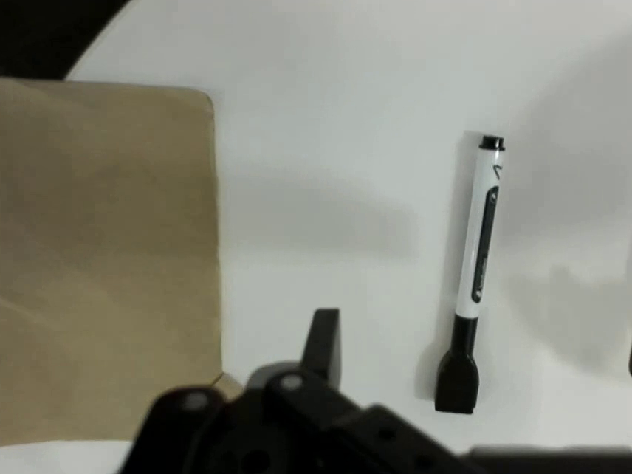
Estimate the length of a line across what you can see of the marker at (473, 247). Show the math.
Actual size ≈ 12.0 cm
Edges: (453, 412), (488, 135)
Size in pixels = √((488 − 453)² + (412 − 135)²) = 279 px
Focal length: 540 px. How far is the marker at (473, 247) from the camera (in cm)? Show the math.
Distance = focal length × actual size / size in pixels = 540 × 12.0 / 279 = 23.2 cm
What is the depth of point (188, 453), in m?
0.093
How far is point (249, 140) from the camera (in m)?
0.216
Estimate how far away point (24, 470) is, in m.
0.264
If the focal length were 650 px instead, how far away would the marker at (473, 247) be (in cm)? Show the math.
Distance = focal length × actual size / size in pixels = 650 × 12.0 / 279 = 28.0 cm
